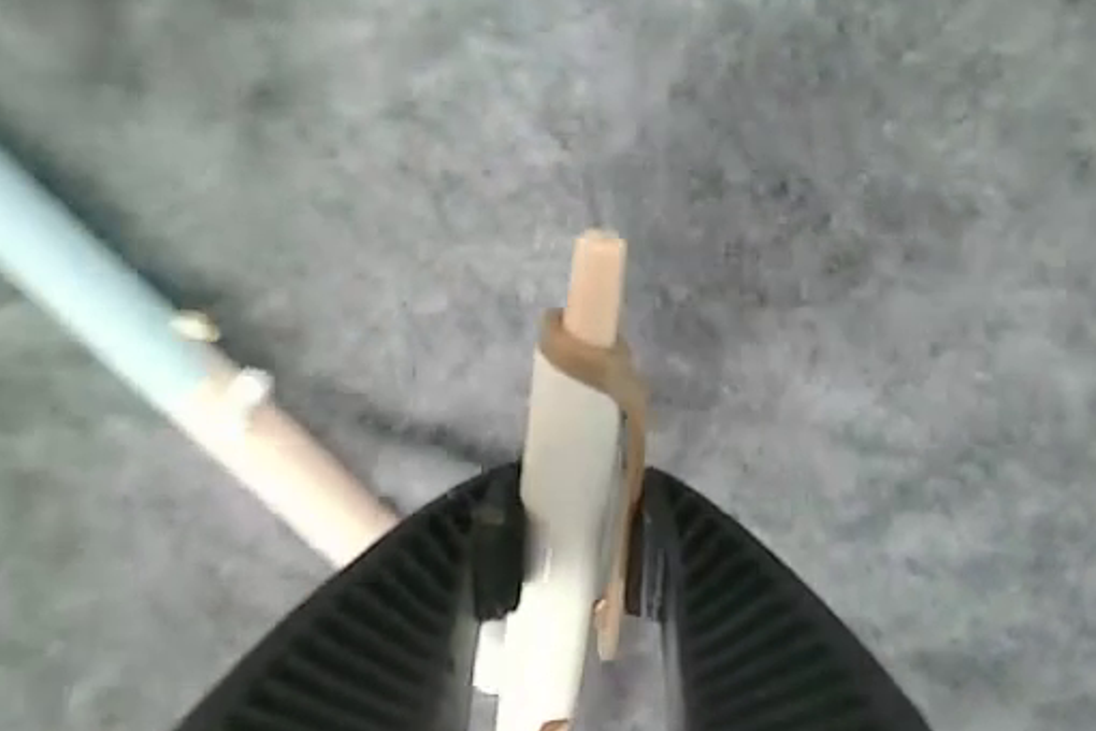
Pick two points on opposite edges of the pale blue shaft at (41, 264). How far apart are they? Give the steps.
Real size ≈ 1.4 cm
Edges: (20, 288), (80, 224)
Apparent size = √((80 − 20)² + (288 − 224)²) = 88 px
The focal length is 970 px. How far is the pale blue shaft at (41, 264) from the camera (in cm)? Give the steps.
Depth = focal length × real size ÷ apparent size = 970 × 1.4 ÷ 88 = 15.4 cm
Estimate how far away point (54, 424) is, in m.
0.167
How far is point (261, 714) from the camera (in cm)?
8.6
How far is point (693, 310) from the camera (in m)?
0.152
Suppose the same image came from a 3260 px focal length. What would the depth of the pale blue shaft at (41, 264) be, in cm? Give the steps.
Depth = focal length × real size ÷ apparent size = 3260 × 1.4 ÷ 88 = 51.9 cm
